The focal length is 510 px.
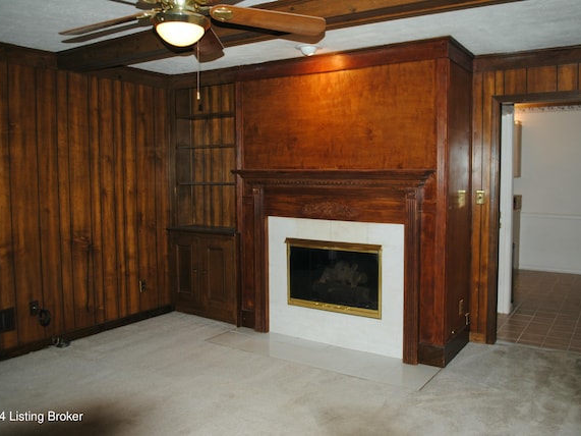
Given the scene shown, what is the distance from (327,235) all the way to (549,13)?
7.39 ft

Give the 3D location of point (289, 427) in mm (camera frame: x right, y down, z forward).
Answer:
(-6, 1208, 2951)

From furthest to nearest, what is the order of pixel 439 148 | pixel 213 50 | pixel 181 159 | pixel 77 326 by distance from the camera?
pixel 181 159
pixel 77 326
pixel 439 148
pixel 213 50

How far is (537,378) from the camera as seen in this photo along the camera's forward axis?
3626 millimetres

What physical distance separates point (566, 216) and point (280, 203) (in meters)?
4.81

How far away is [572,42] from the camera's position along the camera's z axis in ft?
12.3

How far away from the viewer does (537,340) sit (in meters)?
4.45

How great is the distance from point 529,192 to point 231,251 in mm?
4923

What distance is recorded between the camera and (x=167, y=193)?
541 centimetres

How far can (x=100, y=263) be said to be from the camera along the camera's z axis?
476 centimetres

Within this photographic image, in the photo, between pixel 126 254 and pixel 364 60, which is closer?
pixel 364 60

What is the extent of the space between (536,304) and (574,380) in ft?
7.22

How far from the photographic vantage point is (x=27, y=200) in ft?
13.7

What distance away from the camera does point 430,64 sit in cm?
374

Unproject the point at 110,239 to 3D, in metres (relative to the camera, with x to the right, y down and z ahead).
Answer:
(-1.70, 0.21, 4.85)

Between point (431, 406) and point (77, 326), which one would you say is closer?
point (431, 406)

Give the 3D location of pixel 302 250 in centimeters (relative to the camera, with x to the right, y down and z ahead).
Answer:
(11, 28, 448)

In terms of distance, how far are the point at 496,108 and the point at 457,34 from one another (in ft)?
3.04

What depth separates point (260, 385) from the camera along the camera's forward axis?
3.53 metres

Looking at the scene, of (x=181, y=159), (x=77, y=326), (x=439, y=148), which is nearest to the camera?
(x=439, y=148)

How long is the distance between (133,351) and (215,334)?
754 mm

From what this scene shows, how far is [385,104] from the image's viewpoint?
3.93m

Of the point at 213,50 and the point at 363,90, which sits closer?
the point at 213,50
